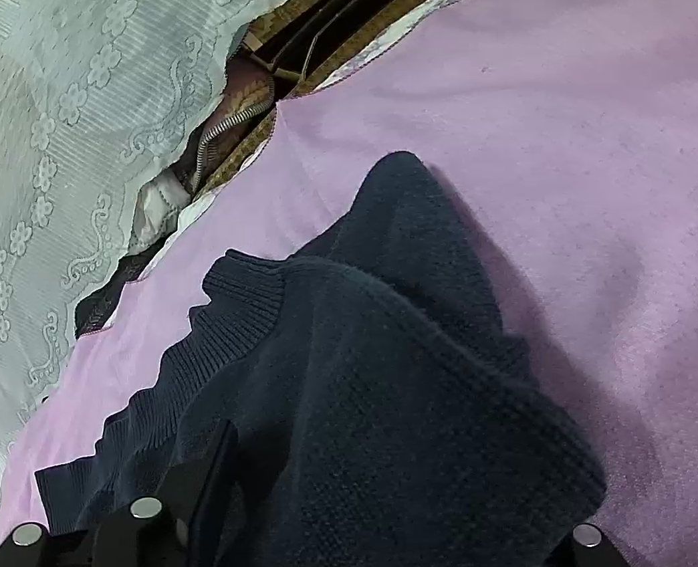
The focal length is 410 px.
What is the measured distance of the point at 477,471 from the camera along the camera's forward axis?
0.07m

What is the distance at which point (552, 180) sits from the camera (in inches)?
4.75

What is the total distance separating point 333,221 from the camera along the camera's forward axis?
0.20m

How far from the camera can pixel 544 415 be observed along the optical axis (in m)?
0.07

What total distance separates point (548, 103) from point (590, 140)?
2.9 cm

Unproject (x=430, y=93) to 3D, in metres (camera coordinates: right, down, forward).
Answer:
(0.042, -0.094, 0.187)

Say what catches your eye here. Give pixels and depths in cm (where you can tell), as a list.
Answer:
- sheet (640,173): 9.8 cm
- navy sweater (373,440)

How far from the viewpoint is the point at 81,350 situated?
0.39 metres

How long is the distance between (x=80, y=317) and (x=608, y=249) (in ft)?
2.09

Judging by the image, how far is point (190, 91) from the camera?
0.40 meters

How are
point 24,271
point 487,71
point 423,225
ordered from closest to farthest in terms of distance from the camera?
point 423,225
point 487,71
point 24,271

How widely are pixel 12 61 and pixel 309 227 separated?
467mm

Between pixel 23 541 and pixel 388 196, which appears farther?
pixel 388 196

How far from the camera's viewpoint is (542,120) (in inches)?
5.29

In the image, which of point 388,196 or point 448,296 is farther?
point 388,196

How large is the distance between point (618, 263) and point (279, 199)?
7.38 inches

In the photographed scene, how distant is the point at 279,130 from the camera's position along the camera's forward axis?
0.864ft

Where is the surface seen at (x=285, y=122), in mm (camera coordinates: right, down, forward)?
(-40, -107, 255)
